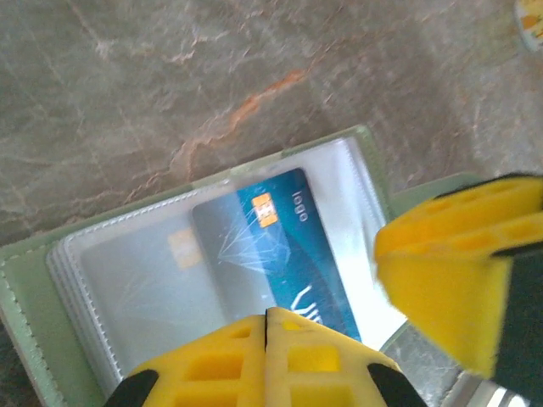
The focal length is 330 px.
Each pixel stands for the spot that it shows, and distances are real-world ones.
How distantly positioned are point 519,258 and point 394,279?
36 mm

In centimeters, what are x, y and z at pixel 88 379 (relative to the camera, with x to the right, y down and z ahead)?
(-4.8, 4.7, 8.9)

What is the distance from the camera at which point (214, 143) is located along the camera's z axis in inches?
4.94

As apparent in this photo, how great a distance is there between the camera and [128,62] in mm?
111

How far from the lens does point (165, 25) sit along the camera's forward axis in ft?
0.398

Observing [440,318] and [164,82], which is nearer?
[440,318]

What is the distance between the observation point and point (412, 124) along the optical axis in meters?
0.219

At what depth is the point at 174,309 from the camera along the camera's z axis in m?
0.101

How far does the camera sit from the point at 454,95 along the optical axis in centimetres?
26.6

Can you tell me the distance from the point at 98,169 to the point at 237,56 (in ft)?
0.247

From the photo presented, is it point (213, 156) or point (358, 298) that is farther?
point (358, 298)

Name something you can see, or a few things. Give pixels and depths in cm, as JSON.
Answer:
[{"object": "counter", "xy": [170, 84], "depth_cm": 11.9}, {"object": "holder", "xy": [119, 280], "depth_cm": 9.4}]

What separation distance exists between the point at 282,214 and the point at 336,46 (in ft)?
0.363

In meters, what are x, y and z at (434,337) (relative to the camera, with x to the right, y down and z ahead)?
(0.049, 0.039, 0.097)

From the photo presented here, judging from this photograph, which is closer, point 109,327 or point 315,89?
point 109,327

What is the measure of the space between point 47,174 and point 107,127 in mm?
22

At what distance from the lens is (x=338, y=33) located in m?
0.185

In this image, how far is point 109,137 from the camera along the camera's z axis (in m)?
0.103
